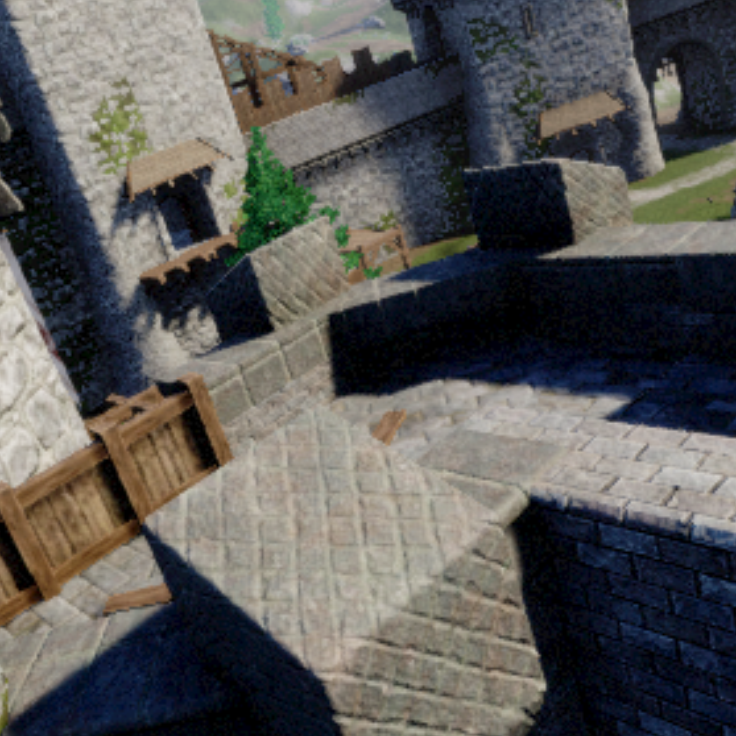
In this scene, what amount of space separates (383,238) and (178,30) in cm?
1473

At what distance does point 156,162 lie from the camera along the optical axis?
4002 centimetres

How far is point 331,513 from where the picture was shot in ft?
14.4

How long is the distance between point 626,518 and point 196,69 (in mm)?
40890

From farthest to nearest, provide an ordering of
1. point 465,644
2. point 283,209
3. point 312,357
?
point 283,209
point 312,357
point 465,644

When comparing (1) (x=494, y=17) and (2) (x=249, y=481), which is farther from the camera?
(1) (x=494, y=17)

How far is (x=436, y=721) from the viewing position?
4196 millimetres

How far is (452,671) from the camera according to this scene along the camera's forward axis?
4249 millimetres

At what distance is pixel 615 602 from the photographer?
5.42 metres

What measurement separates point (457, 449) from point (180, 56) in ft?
129

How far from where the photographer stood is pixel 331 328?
10.2 meters

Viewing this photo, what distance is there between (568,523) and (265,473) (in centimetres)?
200

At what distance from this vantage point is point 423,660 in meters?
4.09

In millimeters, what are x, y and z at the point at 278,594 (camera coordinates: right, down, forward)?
(-440, 1082, 3970)

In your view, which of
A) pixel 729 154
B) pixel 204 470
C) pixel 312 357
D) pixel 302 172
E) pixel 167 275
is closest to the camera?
pixel 204 470

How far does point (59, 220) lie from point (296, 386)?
34178mm

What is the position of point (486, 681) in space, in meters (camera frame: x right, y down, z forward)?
(0.60, 1.64, 4.46)

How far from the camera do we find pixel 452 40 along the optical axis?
52.2 metres

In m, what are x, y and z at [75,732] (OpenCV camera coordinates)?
(-1.64, 2.03, 4.52)

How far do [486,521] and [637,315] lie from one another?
5.48 m

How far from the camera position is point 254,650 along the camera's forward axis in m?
3.97

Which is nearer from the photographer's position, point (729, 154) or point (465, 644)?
point (465, 644)

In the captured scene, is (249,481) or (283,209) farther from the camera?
(283,209)
